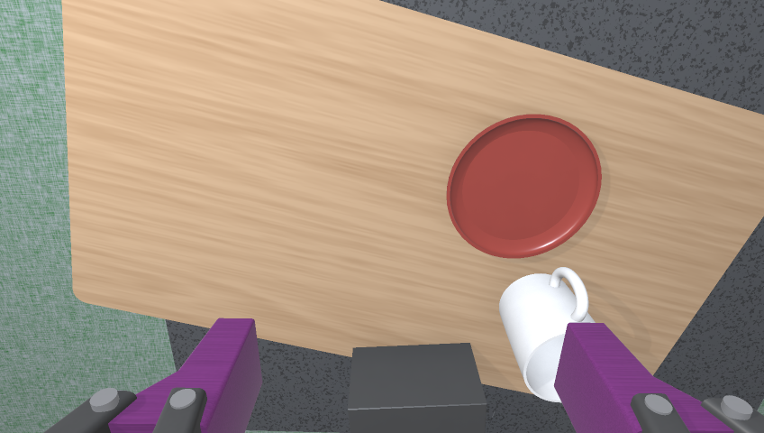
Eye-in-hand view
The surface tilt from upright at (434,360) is 0 deg.
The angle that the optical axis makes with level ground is 66 deg.
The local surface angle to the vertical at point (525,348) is 0 deg.
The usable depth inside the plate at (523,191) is 0.009 m.
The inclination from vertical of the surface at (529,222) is 90 deg.
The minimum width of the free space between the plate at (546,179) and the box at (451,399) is 0.117 m.
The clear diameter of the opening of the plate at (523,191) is 0.135 m.
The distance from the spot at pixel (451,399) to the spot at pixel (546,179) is 0.228 m.
